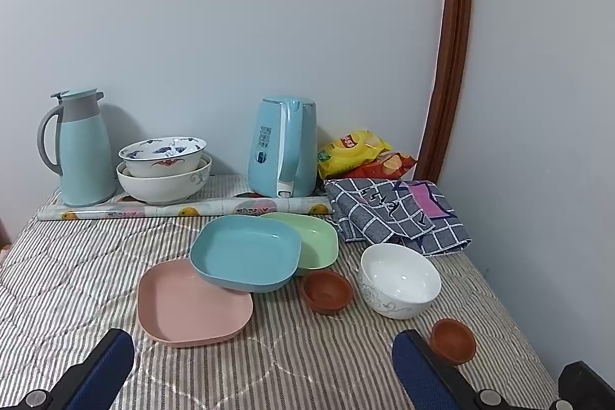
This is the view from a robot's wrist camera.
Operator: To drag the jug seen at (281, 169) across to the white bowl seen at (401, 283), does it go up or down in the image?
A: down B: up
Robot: A
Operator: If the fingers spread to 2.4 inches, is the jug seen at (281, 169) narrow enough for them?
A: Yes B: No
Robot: B
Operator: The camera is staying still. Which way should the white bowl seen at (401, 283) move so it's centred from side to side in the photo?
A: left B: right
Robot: A
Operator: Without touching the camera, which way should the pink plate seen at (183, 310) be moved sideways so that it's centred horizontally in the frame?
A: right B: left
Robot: A
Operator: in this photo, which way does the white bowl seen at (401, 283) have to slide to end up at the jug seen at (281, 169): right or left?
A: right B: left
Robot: B
